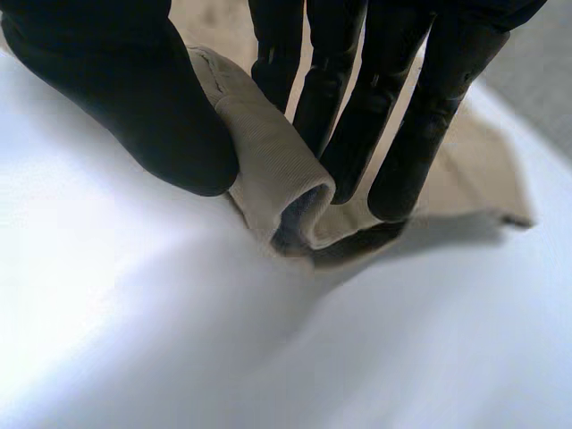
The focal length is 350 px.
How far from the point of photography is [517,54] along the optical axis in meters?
0.53

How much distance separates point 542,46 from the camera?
1.647 feet

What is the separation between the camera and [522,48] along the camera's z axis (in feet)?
1.71

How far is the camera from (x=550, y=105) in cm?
51.5

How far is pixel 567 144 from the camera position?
1.688ft

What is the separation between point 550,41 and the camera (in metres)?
0.49

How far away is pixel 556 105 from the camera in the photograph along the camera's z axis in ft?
1.68
